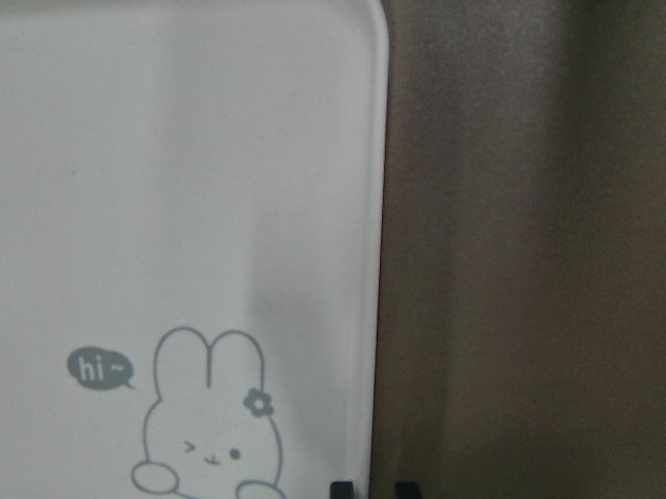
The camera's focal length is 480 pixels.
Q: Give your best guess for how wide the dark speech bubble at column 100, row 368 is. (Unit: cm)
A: 1.6 cm.
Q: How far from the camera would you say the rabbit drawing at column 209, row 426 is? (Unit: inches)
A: 6.6 in.
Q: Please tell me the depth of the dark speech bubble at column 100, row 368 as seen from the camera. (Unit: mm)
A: 178 mm.
